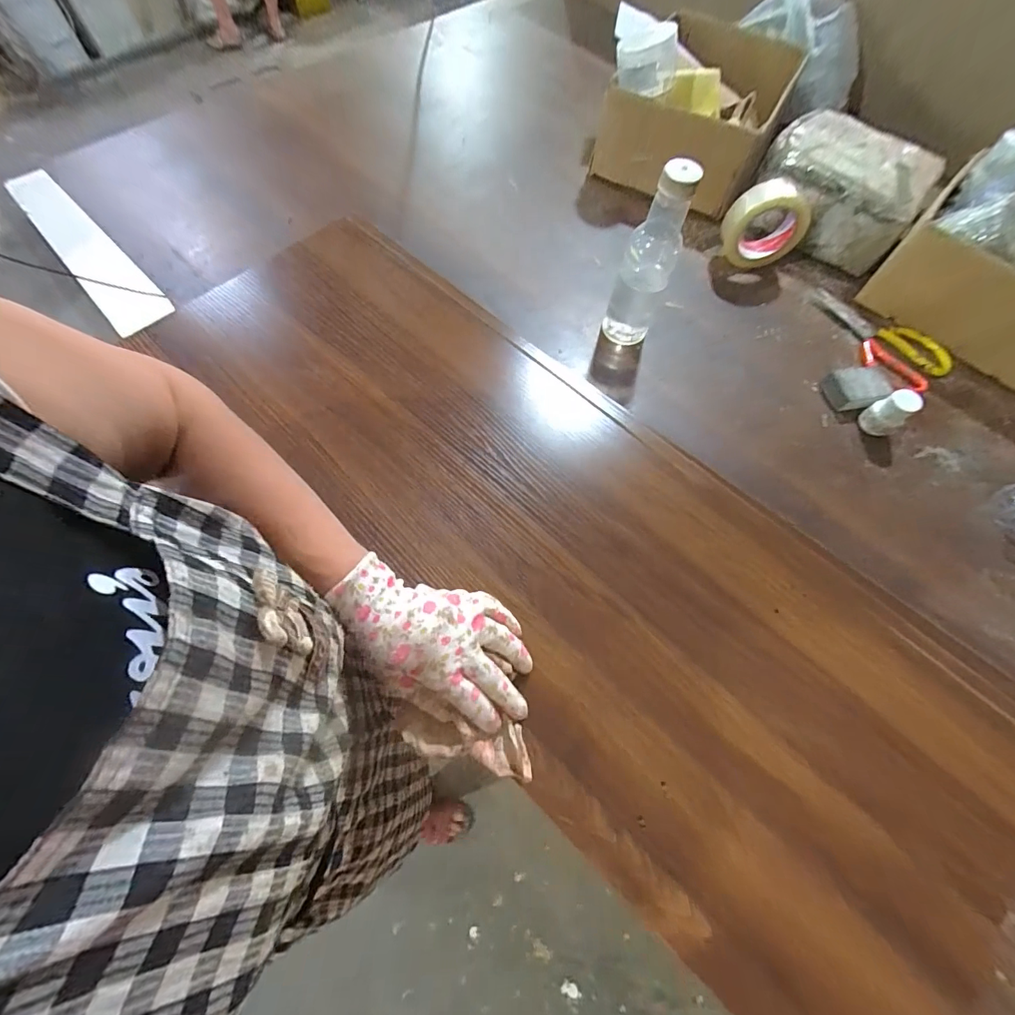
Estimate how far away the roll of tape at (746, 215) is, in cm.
63.9
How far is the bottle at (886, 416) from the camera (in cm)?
54.1
